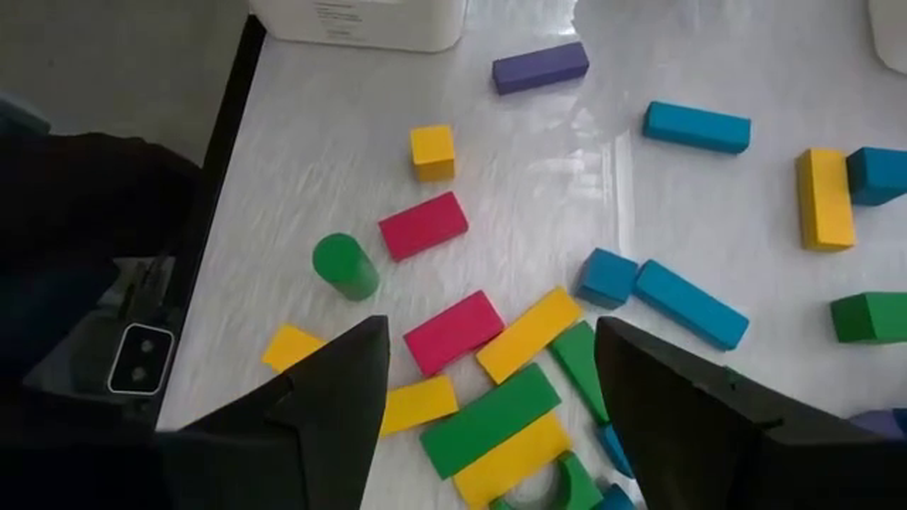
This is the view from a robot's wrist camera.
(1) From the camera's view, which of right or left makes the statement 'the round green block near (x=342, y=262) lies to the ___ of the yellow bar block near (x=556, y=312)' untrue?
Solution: right
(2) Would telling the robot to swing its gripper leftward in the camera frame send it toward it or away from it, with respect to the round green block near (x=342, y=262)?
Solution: toward it
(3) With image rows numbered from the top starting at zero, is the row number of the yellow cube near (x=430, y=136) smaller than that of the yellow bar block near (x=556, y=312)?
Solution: yes
